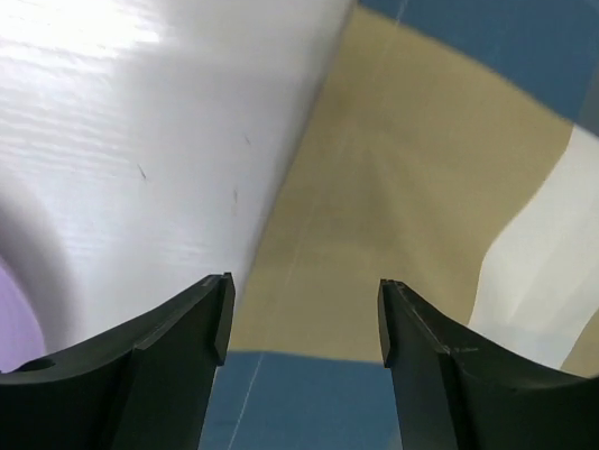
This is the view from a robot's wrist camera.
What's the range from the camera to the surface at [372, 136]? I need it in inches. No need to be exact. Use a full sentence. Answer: From where the picture was taken, the surface at [372, 136] is about 9 inches away.
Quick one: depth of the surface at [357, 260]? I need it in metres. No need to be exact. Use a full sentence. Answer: From where the picture was taken, the surface at [357, 260] is about 0.25 metres away.
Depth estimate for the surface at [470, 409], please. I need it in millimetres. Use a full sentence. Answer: From the viewpoint of this photo, the surface at [470, 409] is 61 millimetres away.
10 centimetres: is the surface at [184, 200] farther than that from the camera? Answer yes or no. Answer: yes
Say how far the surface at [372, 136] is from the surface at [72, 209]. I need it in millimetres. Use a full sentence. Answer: The actual distance between the surface at [372, 136] and the surface at [72, 209] is close to 149 millimetres.
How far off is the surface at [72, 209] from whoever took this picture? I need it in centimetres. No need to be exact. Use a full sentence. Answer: Measured from the camera, the surface at [72, 209] is 21 centimetres away.
